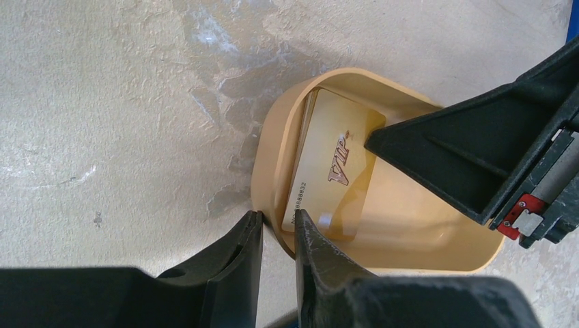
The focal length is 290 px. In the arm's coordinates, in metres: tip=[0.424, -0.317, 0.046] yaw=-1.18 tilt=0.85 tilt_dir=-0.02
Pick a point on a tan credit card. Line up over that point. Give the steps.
Tan credit card: at (334, 170)
Where the gripper would land: (278, 216)
Error right in the picture ~ 0.045 m
Error up in the picture ~ 0.020 m
Picture right, in the arm's axes = (cos(yaw), sin(yaw)) = (cos(-1.18), sin(-1.18)) = (0.381, -0.925)
Picture up, in the arm's axes = (-sin(yaw), cos(yaw)) = (0.925, 0.381)
Move = error right * picture right + error up * picture up = 0.045 * (0.381, -0.925) + 0.020 * (0.925, 0.381) = (0.036, -0.034) m
Goal = tip + move = (0.424, -0.317) + (0.036, -0.034) = (0.460, -0.351) m
Distance to move = sqrt(0.036**2 + (-0.034)**2) = 0.050 m
Lined up before moving (within 0.02 m)? 0.050 >= 0.02, so no
